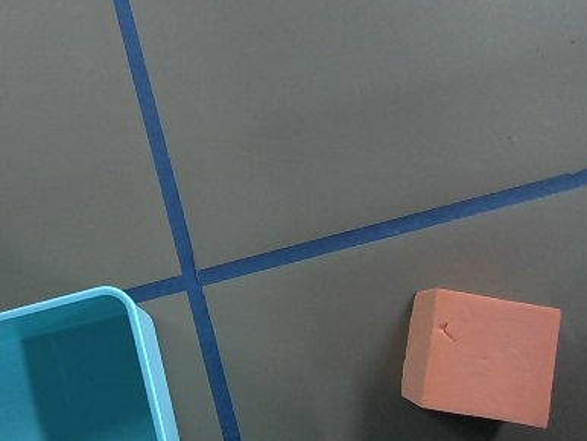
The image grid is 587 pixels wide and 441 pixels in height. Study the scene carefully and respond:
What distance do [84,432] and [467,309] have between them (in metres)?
0.229

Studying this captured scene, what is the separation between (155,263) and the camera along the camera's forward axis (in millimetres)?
422

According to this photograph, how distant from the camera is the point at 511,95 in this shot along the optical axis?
44.6cm

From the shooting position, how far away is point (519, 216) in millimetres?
437

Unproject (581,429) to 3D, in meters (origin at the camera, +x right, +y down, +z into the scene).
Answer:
(0.165, 0.120, 0.423)

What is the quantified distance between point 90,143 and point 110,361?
13.4 centimetres

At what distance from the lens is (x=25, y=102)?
1.412 feet

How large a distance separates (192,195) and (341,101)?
10.8 cm

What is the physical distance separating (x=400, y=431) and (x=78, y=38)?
309mm

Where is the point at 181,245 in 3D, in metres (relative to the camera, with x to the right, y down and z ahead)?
(-0.068, 0.015, 0.425)

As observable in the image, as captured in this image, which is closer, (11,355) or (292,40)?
(11,355)

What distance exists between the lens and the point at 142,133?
0.432m

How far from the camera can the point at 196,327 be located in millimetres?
419

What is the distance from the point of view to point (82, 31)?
1.437ft

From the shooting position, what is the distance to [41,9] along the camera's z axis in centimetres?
43.8

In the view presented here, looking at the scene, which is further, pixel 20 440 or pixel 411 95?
pixel 411 95

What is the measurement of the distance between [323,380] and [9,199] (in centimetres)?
22.0

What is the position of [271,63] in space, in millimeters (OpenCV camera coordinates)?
(-14, -98, 441)

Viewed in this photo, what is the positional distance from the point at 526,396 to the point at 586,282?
4.01 inches

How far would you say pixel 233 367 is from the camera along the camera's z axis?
41.7 centimetres
